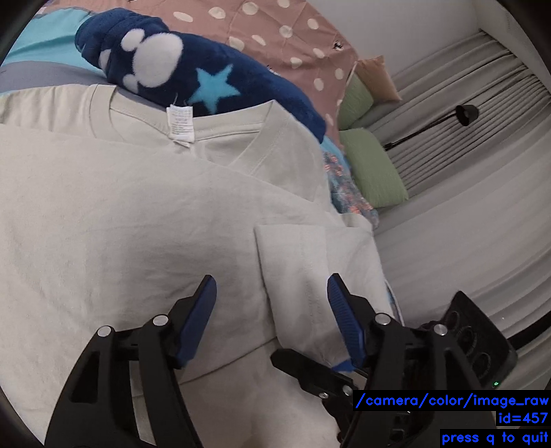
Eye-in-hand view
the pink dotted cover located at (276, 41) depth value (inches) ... 25
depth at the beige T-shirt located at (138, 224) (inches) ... 4
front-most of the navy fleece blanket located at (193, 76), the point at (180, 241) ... point at (180, 241)
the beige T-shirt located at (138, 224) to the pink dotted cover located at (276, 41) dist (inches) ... 36
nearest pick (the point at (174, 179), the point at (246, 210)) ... point at (174, 179)
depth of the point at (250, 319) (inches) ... 5
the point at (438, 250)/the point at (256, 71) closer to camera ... point at (256, 71)
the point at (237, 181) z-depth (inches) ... 7
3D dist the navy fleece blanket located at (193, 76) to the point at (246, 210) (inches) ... 6
